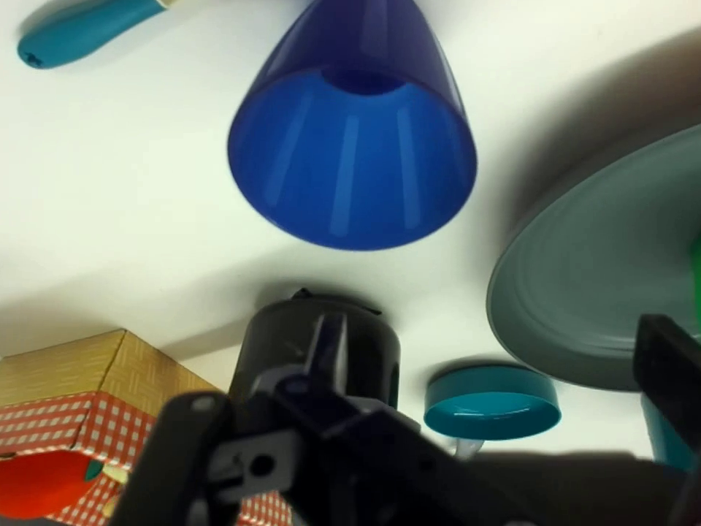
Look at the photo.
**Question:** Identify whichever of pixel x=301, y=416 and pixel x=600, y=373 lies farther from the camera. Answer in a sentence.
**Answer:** Depth comparison of pixel x=301, y=416 and pixel x=600, y=373: the farther is pixel x=600, y=373.

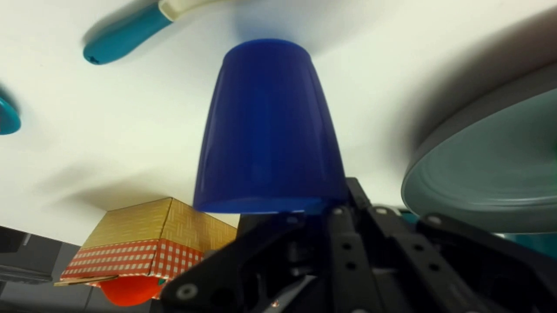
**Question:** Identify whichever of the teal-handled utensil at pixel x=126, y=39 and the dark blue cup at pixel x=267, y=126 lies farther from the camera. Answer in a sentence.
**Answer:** Depth comparison of the teal-handled utensil at pixel x=126, y=39 and the dark blue cup at pixel x=267, y=126: the farther is the teal-handled utensil.

